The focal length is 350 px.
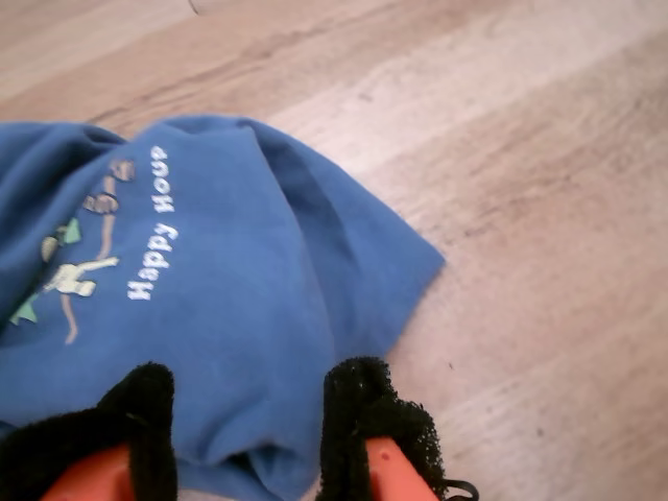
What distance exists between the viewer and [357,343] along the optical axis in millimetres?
185

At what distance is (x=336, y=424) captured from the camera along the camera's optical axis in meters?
0.088

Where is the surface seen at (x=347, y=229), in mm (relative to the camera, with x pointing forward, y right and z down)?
(205, 25, -12)

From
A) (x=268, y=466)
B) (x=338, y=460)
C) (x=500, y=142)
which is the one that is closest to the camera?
(x=338, y=460)

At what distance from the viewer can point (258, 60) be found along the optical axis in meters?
0.274

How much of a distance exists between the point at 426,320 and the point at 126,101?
27.1 cm

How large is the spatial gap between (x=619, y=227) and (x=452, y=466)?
6.17 inches

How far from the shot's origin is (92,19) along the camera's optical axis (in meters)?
0.316

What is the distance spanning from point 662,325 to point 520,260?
0.072 metres

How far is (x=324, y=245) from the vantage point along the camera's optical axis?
0.677 ft

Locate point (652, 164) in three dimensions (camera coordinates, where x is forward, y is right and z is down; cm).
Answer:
(20.3, 20.3, -5.0)

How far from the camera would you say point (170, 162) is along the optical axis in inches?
7.20

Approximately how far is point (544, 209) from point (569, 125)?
6.1 cm

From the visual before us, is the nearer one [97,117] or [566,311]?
[566,311]

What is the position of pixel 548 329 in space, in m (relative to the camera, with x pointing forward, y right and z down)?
(0.183, 0.125, 0.041)

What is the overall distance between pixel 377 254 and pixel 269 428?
0.345 ft

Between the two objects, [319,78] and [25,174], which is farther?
[319,78]

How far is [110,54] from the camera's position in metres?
0.298

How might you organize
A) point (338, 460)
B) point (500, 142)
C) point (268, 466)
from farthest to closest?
point (500, 142), point (268, 466), point (338, 460)

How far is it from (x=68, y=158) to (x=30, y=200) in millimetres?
30

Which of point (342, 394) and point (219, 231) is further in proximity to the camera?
point (219, 231)

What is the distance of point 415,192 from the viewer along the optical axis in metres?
0.218

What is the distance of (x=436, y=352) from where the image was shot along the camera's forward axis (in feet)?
0.614
